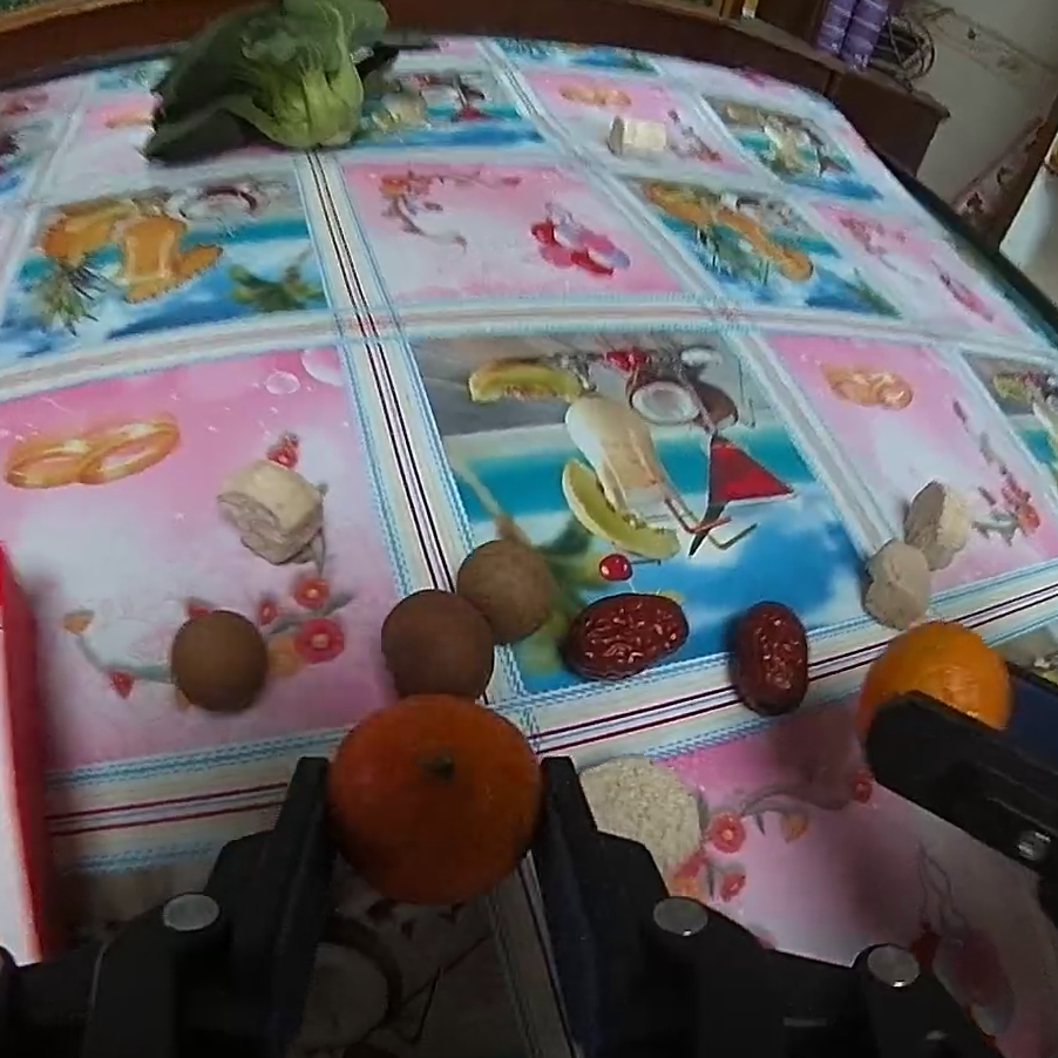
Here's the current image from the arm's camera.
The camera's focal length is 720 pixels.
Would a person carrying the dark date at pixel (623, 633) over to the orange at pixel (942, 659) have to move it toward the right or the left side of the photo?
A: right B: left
A

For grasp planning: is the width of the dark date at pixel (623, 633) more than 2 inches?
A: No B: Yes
A

